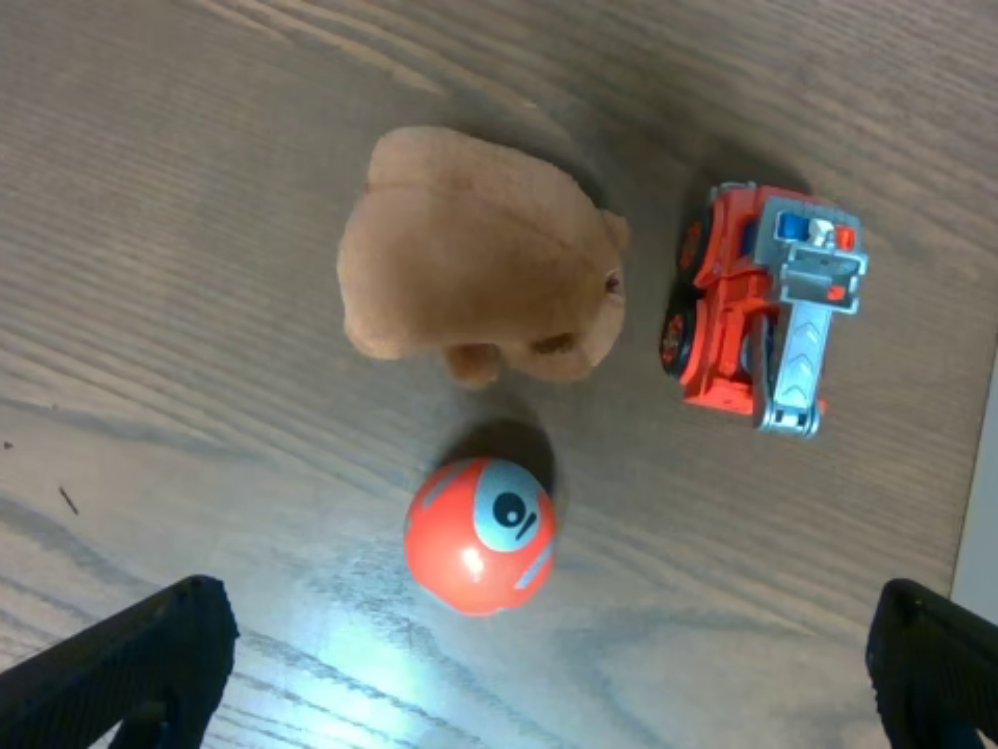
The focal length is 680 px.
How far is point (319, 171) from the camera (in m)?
0.302
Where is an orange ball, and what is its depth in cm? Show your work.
Position in the image: (479, 533)
Edge pixels: (479, 458), (479, 614)
Size in pixels = 614 − 458 = 156 px
Physical size ≈ 5.6 cm
Distance = focal length × physical size ÷ size in pixels = 680 × 5.6 ÷ 156 = 24.4 cm
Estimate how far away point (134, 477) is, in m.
0.282
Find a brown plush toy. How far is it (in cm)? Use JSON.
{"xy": [483, 248], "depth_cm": 21.4}
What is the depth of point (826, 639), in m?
0.297
